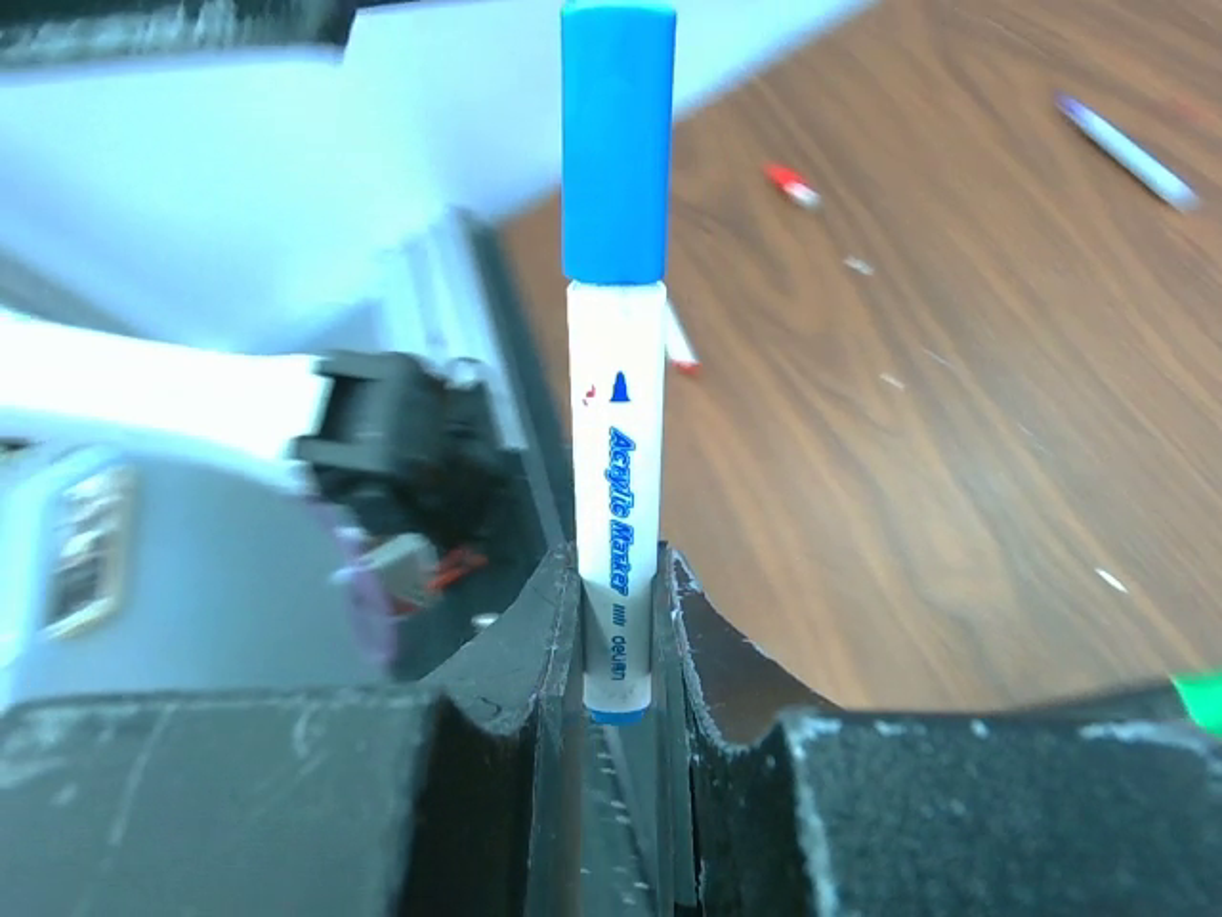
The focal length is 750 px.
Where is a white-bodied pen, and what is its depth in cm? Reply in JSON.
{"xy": [617, 46], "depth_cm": 7.9}
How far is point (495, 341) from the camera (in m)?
0.574
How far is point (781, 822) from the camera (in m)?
0.039
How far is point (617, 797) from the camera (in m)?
0.397
